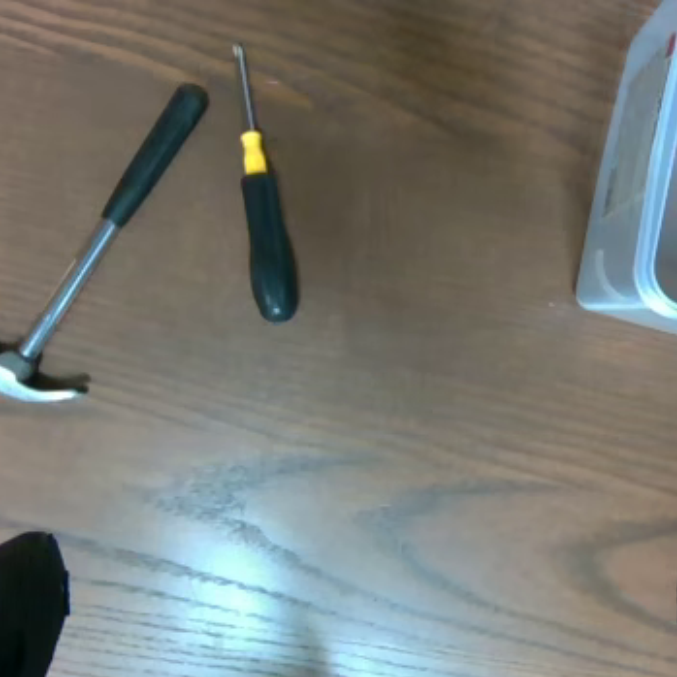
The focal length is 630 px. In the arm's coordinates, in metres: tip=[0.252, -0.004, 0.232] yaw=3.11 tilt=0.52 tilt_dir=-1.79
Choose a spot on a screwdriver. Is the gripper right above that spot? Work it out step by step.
Screwdriver: at (274, 264)
Spot straight below the gripper: (324, 435)
Gap right in the image ≈ -0.027 m
Gap up in the image ≈ 0.088 m
Image right, in the arm's axes = (cos(yaw), sin(yaw)) = (cos(3.11), sin(3.11)) = (-1.000, 0.032)
Image up, in the arm's axes = (-sin(yaw), cos(yaw)) = (-0.032, -1.000)
Move = gap right × image right + gap up × image up = -0.027 × (-1.000, 0.032) + 0.088 × (-0.032, -1.000) = (0.024, -0.089) m
Target = tip + move = (0.252, -0.004) + (0.024, -0.089) = (0.276, -0.093) m
Length of the move = √(0.024² + (-0.089)²) = 0.092 m
Lined up (within 0.02 m)? 0.092 ≥ 0.02, so no
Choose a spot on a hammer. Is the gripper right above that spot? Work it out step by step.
Hammer: at (6, 361)
Spot straight below the gripper: (324, 435)
Gap right in the image ≈ -0.158 m
Gap up in the image ≈ 0.037 m
Image right, in the arm's axes = (cos(yaw), sin(yaw)) = (cos(3.11), sin(3.11)) = (-1.000, 0.032)
Image up, in the arm's axes = (-sin(yaw), cos(yaw)) = (-0.032, -1.000)
Move = gap right × image right + gap up × image up = -0.158 × (-1.000, 0.032) + 0.037 × (-0.032, -1.000) = (0.157, -0.042) m
Target = tip + move = (0.252, -0.004) + (0.157, -0.042) = (0.409, -0.046) m
Length of the move = √(0.157² + (-0.042)²) = 0.163 m
Lined up (within 0.02 m)? 0.163 ≥ 0.02, so no
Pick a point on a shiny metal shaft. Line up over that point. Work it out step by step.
Shiny metal shaft: at (84, 264)
Spot straight below the gripper: (324, 435)
Gap right in the image ≈ -0.126 m
Gap up in the image ≈ 0.088 m
Image right, in the arm's axes = (cos(yaw), sin(yaw)) = (cos(3.11), sin(3.11)) = (-1.000, 0.032)
Image up, in the arm's axes = (-sin(yaw), cos(yaw)) = (-0.032, -1.000)
Move = gap right × image right + gap up × image up = -0.126 × (-1.000, 0.032) + 0.088 × (-0.032, -1.000) = (0.123, -0.092) m
Target = tip + move = (0.252, -0.004) + (0.123, -0.092) = (0.375, -0.096) m
Length of the move = √(0.123² + (-0.092)²) = 0.154 m
Lined up already (within 0.02 m)? 0.154 ≥ 0.02, so no
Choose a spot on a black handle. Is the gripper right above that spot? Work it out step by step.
Black handle: at (187, 105)
Spot straight below the gripper: (324, 435)
Gap right in the image ≈ -0.074 m
Gap up in the image ≈ 0.172 m
Image right, in the arm's axes = (cos(yaw), sin(yaw)) = (cos(3.11), sin(3.11)) = (-1.000, 0.032)
Image up, in the arm's axes = (-sin(yaw), cos(yaw)) = (-0.032, -1.000)
Move = gap right × image right + gap up × image up = -0.074 × (-1.000, 0.032) + 0.172 × (-0.032, -1.000) = (0.068, -0.174) m
Target = tip + move = (0.252, -0.004) + (0.068, -0.174) = (0.320, -0.178) m
Length of the move = √(0.068² + (-0.174)²) = 0.187 m
Lined up (within 0.02 m)? 0.187 ≥ 0.02, so no
